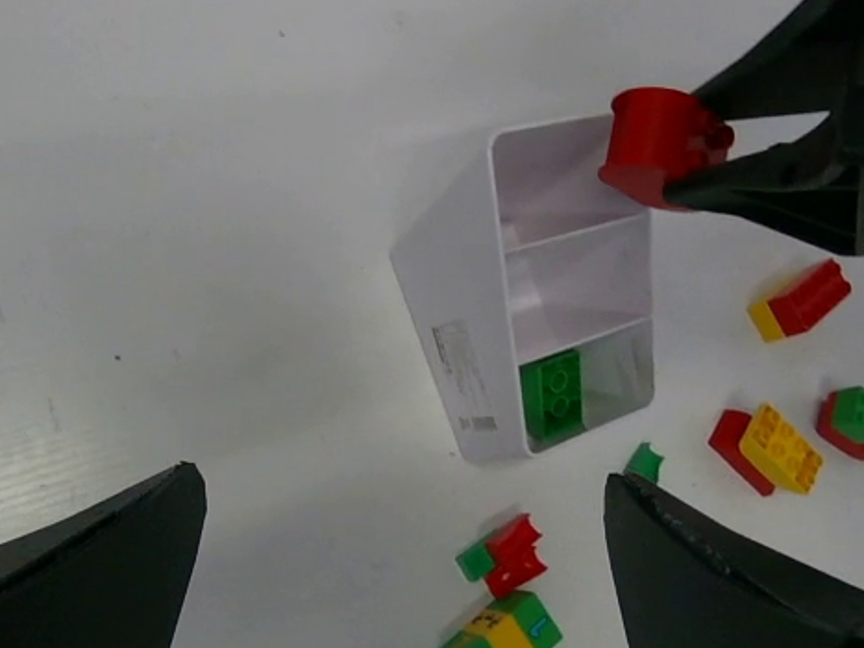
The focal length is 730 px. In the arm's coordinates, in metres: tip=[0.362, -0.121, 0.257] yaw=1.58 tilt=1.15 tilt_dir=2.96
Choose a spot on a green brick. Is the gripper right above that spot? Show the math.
Green brick: at (550, 382)
Spot straight below the gripper: (231, 528)
Gap right in the picture ≈ 0.168 m
Gap up in the picture ≈ 0.086 m
Picture right, in the arm's axes = (cos(yaw), sin(yaw)) = (cos(1.58), sin(1.58)) = (-0.009, 1.000)
Picture up, in the arm's axes = (-sin(yaw), cos(yaw)) = (-1.000, -0.009)
Move = gap right * picture right + gap up * picture up = 0.168 * (-0.009, 1.000) + 0.086 * (-1.000, -0.009) = (-0.088, 0.167) m
New position = tip + move = (0.362, -0.121) + (-0.088, 0.167) = (0.274, 0.046) m
Distance to move = sqrt((-0.088)^2 + 0.167^2) = 0.189 m
Lined up (within 0.02 m)? 0.189 >= 0.02, so no
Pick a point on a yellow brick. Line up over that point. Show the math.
Yellow brick: at (776, 448)
Spot straight below the gripper: (231, 528)
Gap right in the picture ≈ 0.346 m
Gap up in the picture ≈ 0.061 m
Picture right, in the arm's axes = (cos(yaw), sin(yaw)) = (cos(1.58), sin(1.58)) = (-0.009, 1.000)
Picture up, in the arm's axes = (-sin(yaw), cos(yaw)) = (-1.000, -0.009)
Move = gap right * picture right + gap up * picture up = 0.346 * (-0.009, 1.000) + 0.061 * (-1.000, -0.009) = (-0.064, 0.345) m
New position = tip + move = (0.362, -0.121) + (-0.064, 0.345) = (0.298, 0.224) m
Distance to move = sqrt((-0.064)^2 + 0.345^2) = 0.351 m
Lined up before the move (within 0.02 m)? 0.351 >= 0.02, so no
